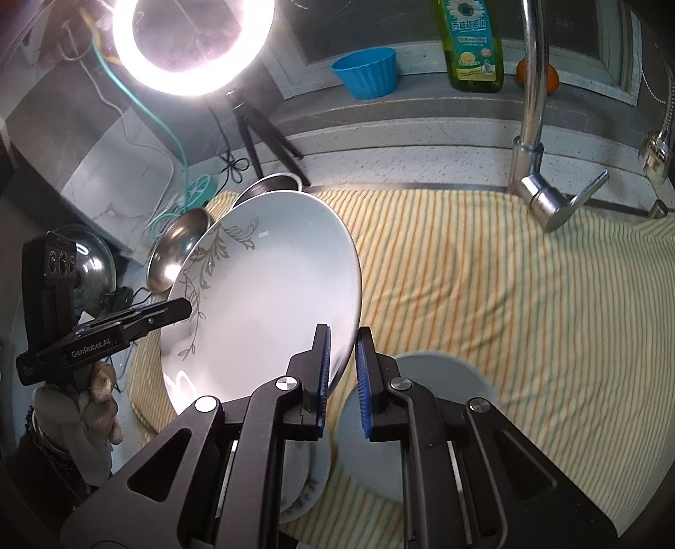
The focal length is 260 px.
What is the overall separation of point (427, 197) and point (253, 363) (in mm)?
258

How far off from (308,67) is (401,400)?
0.580m

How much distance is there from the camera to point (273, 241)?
0.196m

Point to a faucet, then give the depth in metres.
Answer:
(531, 126), 0.168 metres

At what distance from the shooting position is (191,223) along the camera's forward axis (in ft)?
1.169

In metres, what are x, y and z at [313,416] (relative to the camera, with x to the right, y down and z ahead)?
(-0.007, 0.044, 0.067)

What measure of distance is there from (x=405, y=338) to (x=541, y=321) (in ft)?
0.435

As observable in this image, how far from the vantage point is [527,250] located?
0.699 ft

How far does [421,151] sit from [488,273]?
0.255m

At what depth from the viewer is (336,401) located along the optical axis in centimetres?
21.8

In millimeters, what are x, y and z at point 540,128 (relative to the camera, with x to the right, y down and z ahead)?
(190, -131, 164)

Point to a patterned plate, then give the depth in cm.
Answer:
[311,479], 16.5 cm

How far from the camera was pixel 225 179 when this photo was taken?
58.0 centimetres

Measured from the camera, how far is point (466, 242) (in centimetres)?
24.7

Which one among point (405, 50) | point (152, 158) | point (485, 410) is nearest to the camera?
point (485, 410)

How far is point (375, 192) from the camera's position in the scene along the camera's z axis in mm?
333

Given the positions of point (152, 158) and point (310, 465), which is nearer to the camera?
point (310, 465)

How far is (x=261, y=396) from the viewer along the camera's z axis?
2.72 inches

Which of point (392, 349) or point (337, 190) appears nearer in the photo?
point (392, 349)
